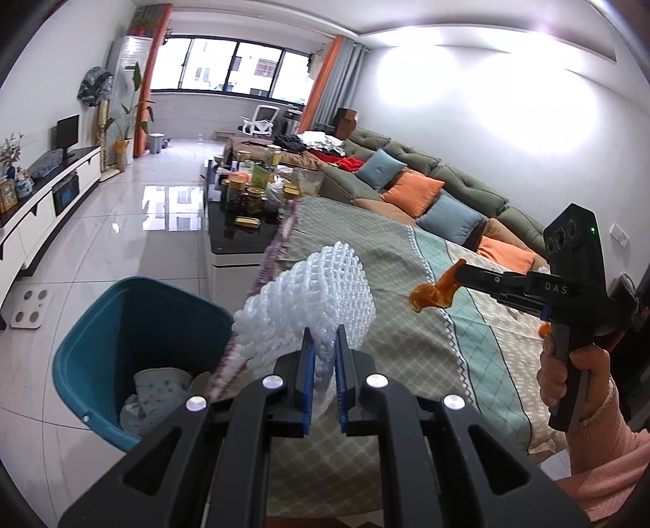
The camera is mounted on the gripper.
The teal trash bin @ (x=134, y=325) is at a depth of 10 inches.
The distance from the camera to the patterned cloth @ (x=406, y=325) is 9 inches.
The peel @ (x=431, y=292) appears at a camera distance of 8 inches.
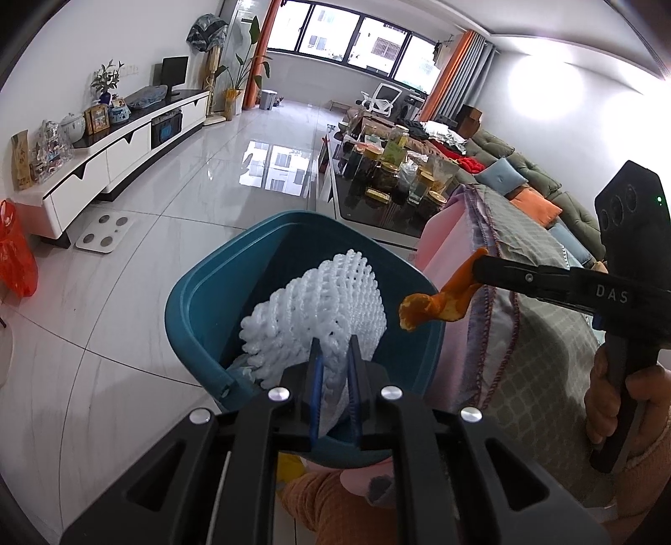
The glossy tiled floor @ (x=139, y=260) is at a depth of 33 inches.
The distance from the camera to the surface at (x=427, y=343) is 7 inches.
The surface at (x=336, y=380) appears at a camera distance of 5 inches.
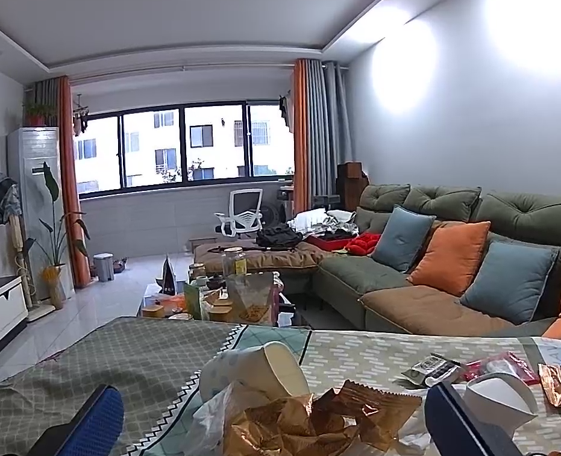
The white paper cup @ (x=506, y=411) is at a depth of 6 inches.
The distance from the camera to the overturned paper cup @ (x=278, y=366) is 10 inches.
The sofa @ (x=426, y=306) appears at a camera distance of 57 inches.
